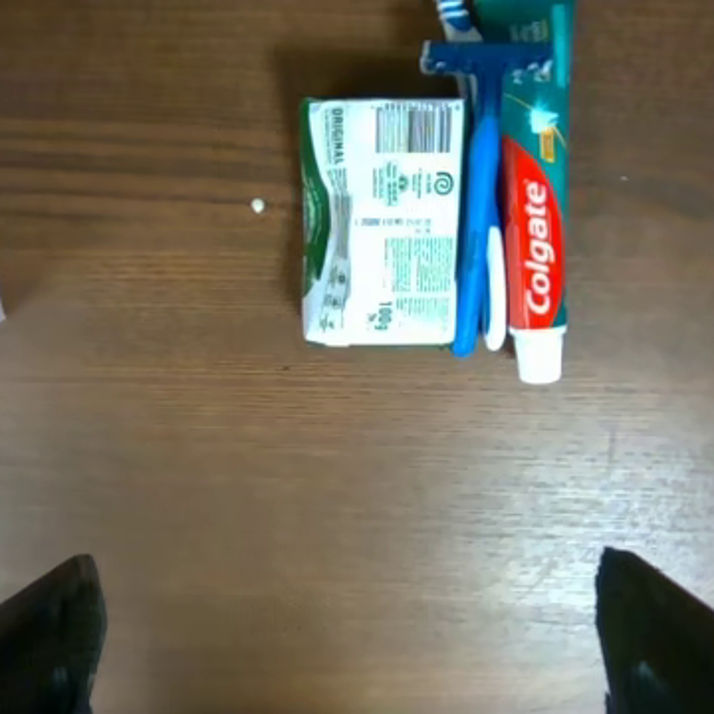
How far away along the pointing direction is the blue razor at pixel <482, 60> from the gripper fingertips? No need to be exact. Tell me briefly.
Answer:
16 centimetres from the fingertips.
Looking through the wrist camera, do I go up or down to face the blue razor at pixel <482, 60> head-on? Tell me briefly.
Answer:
I'd say up.
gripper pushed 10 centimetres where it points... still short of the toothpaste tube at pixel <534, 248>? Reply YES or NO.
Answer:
YES
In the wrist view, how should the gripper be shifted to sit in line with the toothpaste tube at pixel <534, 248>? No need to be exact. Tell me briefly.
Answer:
I'd say 7 centimetres to the right and 1 centimetre up.
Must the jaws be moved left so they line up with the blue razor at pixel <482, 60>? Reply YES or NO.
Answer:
NO
